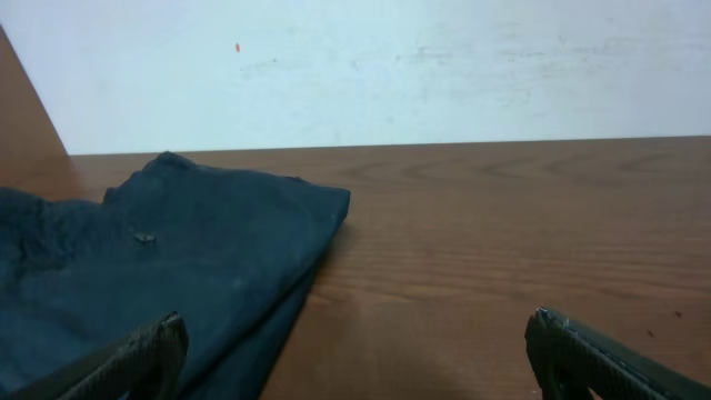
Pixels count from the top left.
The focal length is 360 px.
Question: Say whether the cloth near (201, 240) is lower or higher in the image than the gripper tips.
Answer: Higher

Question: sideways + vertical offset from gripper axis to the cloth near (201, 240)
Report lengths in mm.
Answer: Left 130 millimetres / down 90 millimetres

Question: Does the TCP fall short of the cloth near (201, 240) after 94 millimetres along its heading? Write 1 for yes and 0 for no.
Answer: 1

